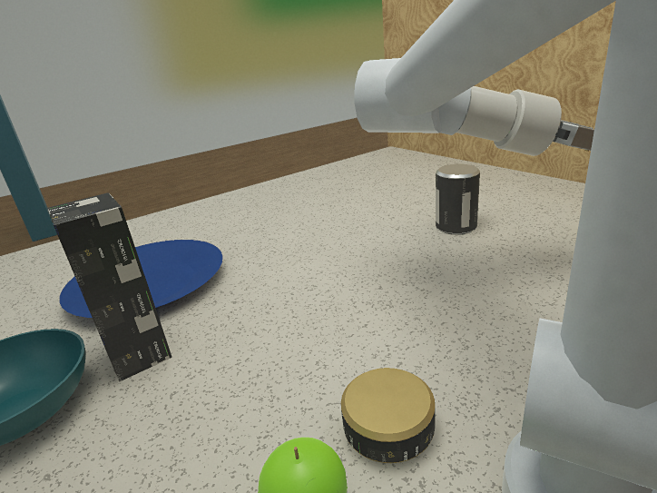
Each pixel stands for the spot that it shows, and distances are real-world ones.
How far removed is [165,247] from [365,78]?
1.616 ft

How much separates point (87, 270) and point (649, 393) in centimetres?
47.0

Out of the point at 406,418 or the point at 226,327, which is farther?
the point at 226,327

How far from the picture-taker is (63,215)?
0.43m

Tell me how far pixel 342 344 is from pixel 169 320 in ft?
0.84

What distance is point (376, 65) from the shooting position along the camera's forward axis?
0.49m

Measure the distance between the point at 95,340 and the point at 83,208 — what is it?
0.713ft

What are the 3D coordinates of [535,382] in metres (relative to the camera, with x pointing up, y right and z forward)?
(-0.080, 0.122, 0.245)

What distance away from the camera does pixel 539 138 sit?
0.49 meters

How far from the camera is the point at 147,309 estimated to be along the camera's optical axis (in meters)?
0.48

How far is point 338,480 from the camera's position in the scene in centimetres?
30.4

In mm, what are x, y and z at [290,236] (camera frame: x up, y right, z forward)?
(19, -72, 810)

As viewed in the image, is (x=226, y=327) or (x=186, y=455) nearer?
(x=186, y=455)

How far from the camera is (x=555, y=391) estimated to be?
0.24 meters

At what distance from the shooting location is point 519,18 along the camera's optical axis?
0.820ft

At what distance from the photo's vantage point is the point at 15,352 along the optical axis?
20.00 inches

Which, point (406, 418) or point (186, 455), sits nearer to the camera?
point (406, 418)
